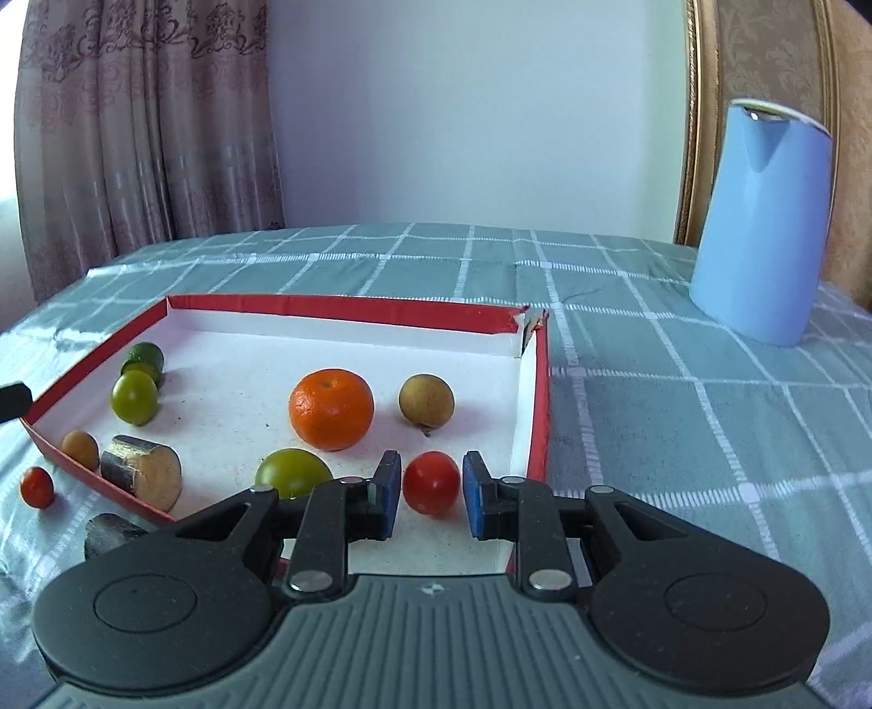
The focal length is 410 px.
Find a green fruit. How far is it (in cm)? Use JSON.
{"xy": [134, 392], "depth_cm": 20.8}
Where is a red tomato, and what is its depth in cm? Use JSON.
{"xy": [431, 481], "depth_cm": 13.9}
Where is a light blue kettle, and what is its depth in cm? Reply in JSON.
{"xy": [764, 232], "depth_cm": 27.0}
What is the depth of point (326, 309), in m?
0.290
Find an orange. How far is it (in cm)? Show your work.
Position in the image: (331, 407)
Endpoints: (288, 409), (374, 409)
Size in the image = 374 − 288 = 86 px
Actual size ≈ 4.4 cm
Depth = focal length × actual size ÷ size in the image = 410 × 4.4 ÷ 86 = 21.0 cm
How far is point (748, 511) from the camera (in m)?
0.154
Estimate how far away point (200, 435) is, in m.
0.215
